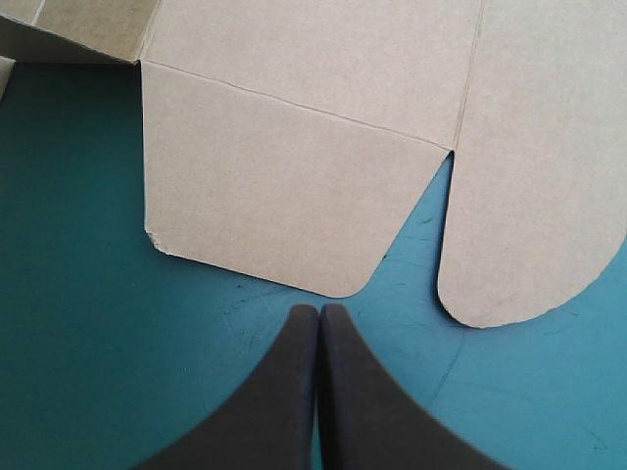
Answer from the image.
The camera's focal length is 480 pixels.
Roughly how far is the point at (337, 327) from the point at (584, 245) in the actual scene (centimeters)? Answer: It's about 19.7 centimeters.
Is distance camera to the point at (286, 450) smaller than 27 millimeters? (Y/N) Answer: N
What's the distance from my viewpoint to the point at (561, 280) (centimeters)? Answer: Around 24.6 centimeters.
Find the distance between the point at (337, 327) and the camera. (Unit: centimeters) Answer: Approximately 10.4 centimeters.
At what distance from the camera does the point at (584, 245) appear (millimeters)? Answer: Roughly 249 millimeters.
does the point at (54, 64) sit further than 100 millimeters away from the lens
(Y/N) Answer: Y
